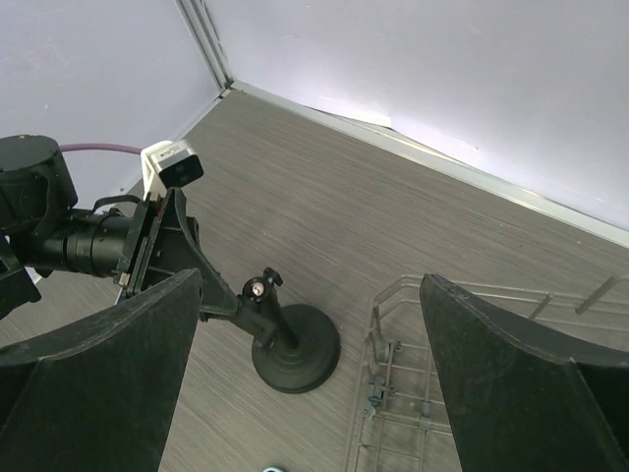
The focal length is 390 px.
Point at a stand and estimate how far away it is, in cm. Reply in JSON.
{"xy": [310, 315], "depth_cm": 50.0}
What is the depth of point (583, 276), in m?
0.473
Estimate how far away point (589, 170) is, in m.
0.495
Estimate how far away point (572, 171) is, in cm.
51.2
